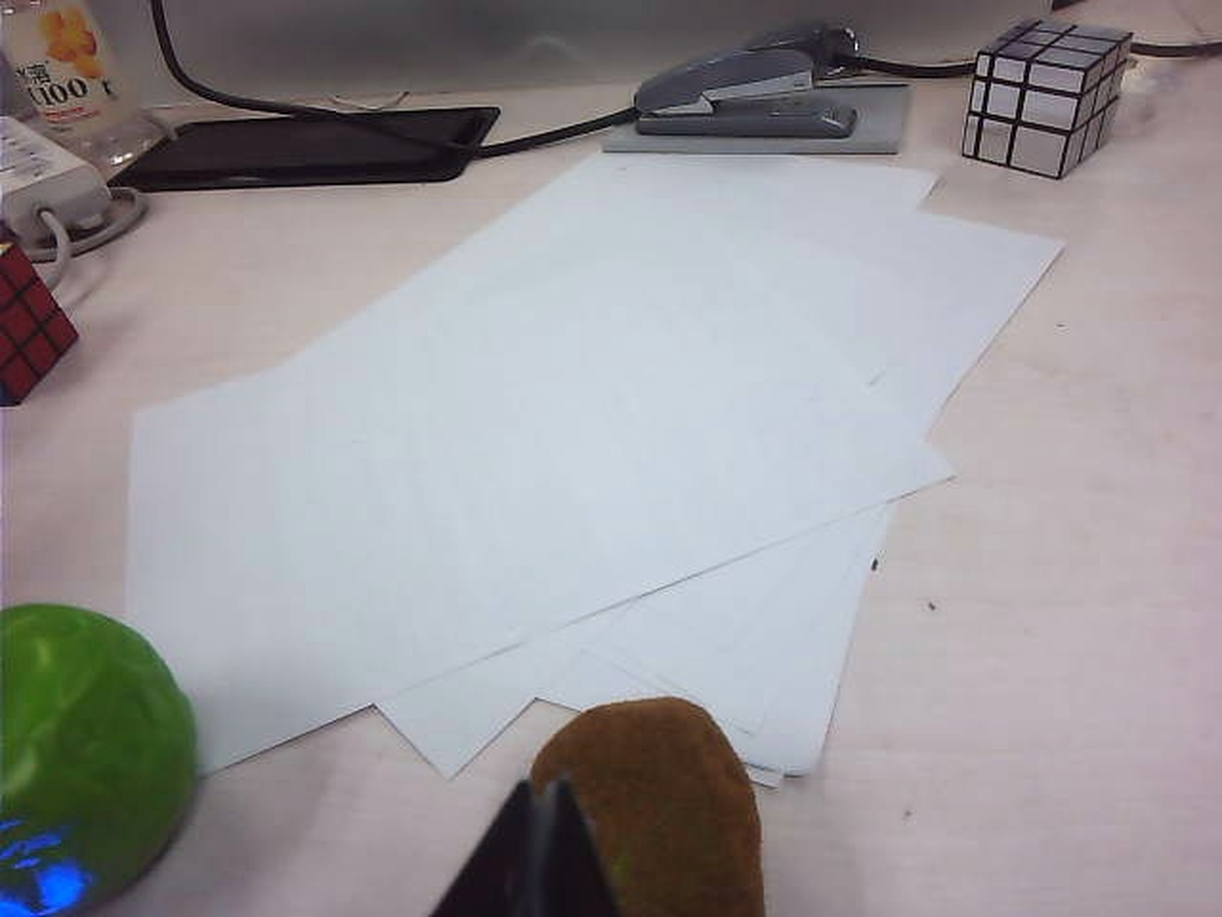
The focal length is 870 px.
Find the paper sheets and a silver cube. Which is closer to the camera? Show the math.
Paper sheets: at (575, 440), depth ~ 35.8 cm
Silver cube: at (1049, 92), depth ~ 44.0 cm
Comparison: 35.8 < 44.0
Answer: paper sheets
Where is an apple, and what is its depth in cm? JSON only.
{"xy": [77, 747], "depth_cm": 20.9}
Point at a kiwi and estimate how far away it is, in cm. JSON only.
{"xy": [659, 784], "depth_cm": 19.5}
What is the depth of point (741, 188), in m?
0.50
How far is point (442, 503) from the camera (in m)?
0.34
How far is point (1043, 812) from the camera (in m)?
0.23
